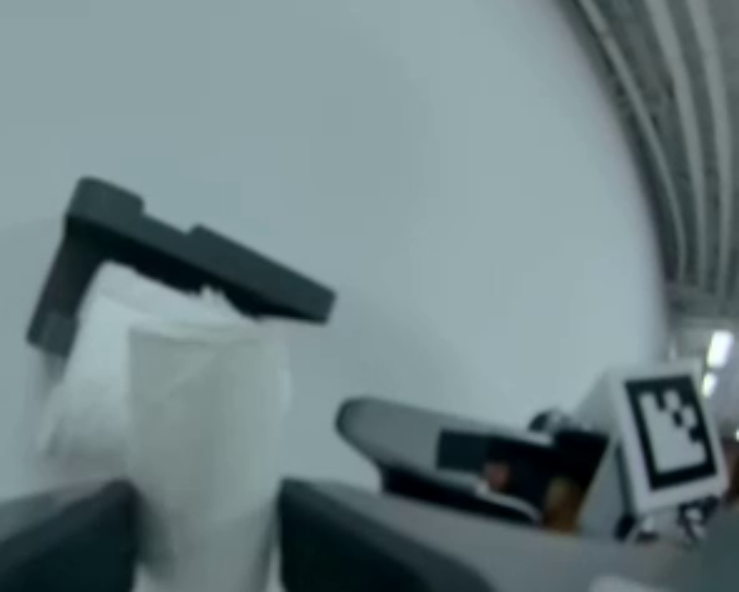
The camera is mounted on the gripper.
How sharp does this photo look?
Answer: It looks soft and blurry, with a cool bluish-green tint.
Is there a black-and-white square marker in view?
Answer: Yes, on the right.
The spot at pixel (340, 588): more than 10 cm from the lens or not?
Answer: No
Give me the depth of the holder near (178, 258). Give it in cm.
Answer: 17.3 cm
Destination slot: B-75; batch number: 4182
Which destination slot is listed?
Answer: The destination slot listed is B-75.
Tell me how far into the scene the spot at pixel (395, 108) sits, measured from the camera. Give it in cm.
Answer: 43.2 cm
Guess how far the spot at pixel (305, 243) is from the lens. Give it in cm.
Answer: 33.8 cm
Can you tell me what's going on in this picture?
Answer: A gripper with dark fingers holds a white roll near a dark angular holder on a pale wall, with another gripper bearing a black-and-white square marker off to the right.
